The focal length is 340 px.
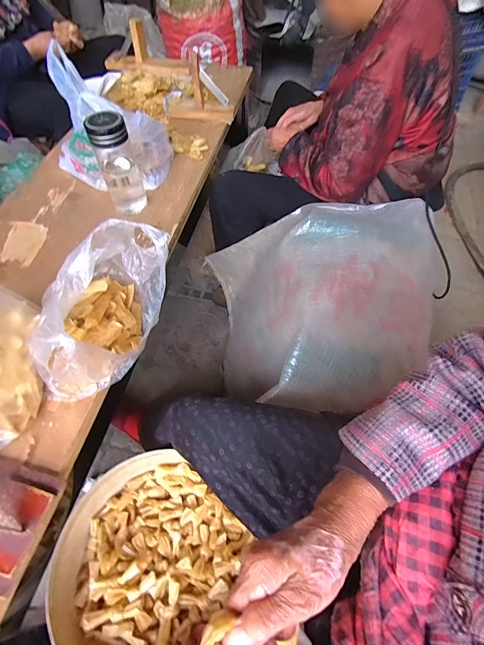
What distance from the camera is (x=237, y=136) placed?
55.19 inches

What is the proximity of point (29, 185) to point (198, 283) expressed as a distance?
56.3cm

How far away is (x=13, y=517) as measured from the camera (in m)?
0.38

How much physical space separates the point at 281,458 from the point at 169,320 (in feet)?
2.53

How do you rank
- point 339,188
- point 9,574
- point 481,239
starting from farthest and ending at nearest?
point 481,239
point 339,188
point 9,574

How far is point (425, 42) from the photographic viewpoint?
0.60 meters

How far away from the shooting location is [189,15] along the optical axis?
133.1cm

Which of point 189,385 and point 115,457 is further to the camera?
point 189,385

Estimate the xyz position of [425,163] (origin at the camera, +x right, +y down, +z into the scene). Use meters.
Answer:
(0.418, -0.363, 0.770)

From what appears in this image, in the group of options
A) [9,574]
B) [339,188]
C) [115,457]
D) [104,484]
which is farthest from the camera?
[115,457]

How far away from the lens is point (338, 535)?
26.0cm

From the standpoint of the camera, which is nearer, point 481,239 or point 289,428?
point 289,428

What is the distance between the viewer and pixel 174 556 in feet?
1.77

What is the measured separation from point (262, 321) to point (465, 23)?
5.580ft

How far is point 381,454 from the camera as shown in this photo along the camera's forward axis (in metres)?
0.29

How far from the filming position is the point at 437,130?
2.385 ft

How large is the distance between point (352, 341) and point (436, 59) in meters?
0.55

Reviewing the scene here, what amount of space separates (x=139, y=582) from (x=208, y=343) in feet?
2.13

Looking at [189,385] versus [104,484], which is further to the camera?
[189,385]

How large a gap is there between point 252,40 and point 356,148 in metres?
1.37

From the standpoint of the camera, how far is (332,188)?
0.77 meters

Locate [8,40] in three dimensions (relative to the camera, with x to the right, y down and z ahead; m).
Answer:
(-0.771, -0.931, 1.118)

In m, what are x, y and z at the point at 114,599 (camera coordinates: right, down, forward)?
(-0.183, 0.400, 0.487)
